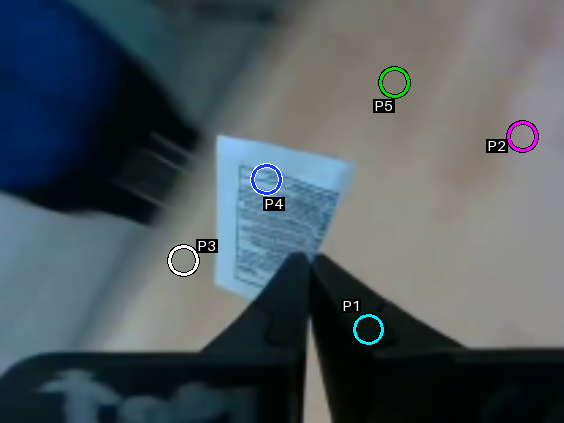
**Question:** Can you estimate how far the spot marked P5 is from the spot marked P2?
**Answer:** Somewhere around 0.12 meters.

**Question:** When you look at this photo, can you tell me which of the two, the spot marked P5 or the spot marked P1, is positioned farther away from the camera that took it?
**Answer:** The spot marked P5 is deeper.

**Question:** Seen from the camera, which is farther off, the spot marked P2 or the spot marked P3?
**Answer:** That's the spot marked P3.

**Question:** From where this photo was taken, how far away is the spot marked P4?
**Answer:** 0.11 meters.

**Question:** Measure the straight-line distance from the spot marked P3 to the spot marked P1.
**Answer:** They're about 0.33 meters apart.

